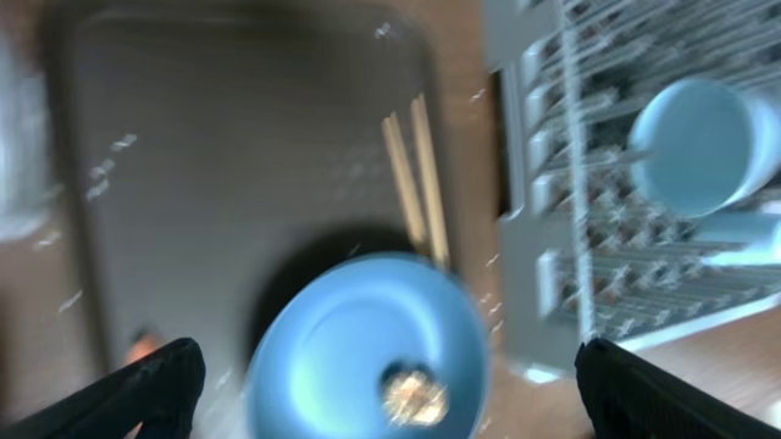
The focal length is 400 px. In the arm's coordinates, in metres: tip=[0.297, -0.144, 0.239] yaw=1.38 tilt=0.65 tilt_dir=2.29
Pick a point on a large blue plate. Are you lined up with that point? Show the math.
Large blue plate: pixel (383, 316)
Where the gripper would land if lowered vertically: (265, 272)
Error right in the image ≈ 0.103 m
Error up in the image ≈ -0.042 m
Image right, in the arm's axes = (cos(yaw), sin(yaw)) = (cos(1.38), sin(1.38)) = (0.190, 0.982)
Image up, in the arm's axes = (-sin(yaw), cos(yaw)) = (-0.982, 0.190)
Move = error right × image right + error up × image up = 0.103 × (0.190, 0.982) + (-0.042) × (-0.982, 0.190) = (0.061, 0.093) m
Target = tip + move = (0.297, -0.144) + (0.061, 0.093) = (0.358, -0.051) m
Distance to move = √(0.061² + 0.093²) = 0.111 m
Lined up (within 0.02 m)? 0.111 ≥ 0.02, so no
